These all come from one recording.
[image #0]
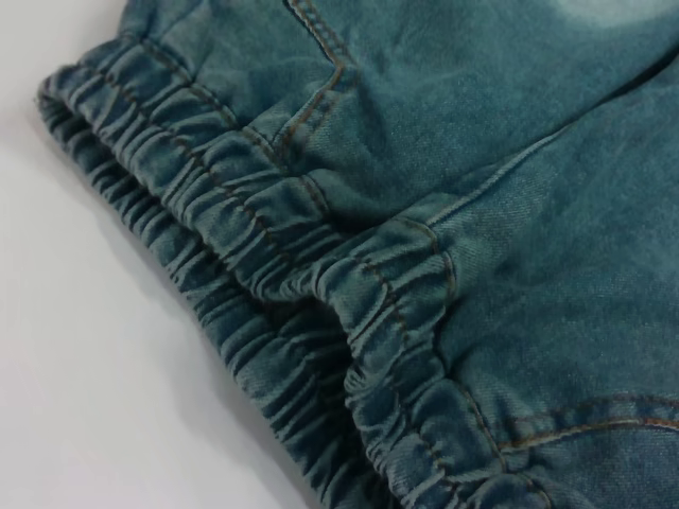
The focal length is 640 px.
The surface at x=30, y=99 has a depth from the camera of 23 cm.
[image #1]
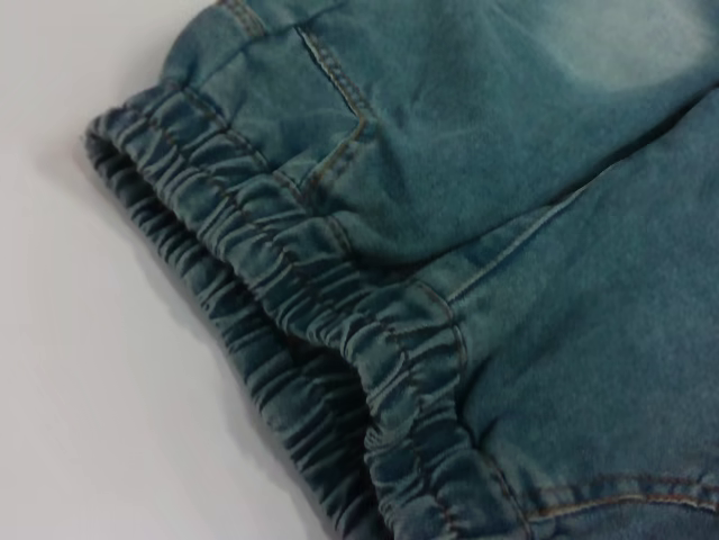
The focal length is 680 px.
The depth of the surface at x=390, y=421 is 22 cm.
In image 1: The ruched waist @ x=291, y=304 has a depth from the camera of 24 cm.
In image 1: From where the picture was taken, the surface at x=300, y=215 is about 25 cm away.
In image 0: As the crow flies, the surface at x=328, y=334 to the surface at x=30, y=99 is 14 cm.
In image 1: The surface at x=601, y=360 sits 27 cm from the camera.
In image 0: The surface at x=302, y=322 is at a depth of 20 cm.
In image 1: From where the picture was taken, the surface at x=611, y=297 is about 29 cm away.
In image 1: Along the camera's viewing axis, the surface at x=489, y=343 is 26 cm out.
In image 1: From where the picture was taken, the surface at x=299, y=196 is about 26 cm away.
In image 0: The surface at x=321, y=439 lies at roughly 19 cm from the camera.
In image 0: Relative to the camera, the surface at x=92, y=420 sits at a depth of 19 cm.
